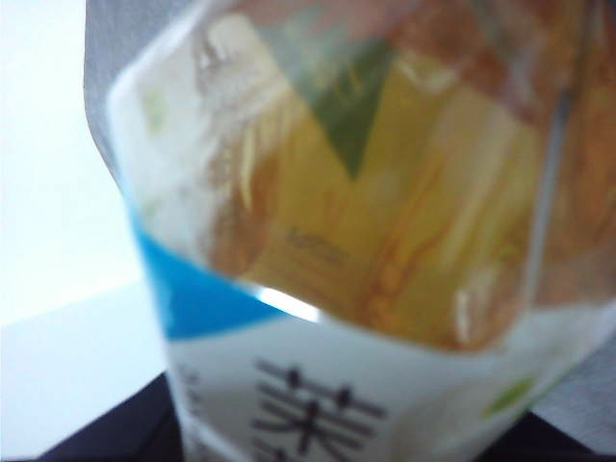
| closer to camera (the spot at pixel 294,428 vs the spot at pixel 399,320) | spot at pixel 294,428 |
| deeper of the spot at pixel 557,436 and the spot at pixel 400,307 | spot at pixel 400,307 |
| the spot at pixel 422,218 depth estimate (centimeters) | 21 |
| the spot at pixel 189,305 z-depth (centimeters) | 17 |
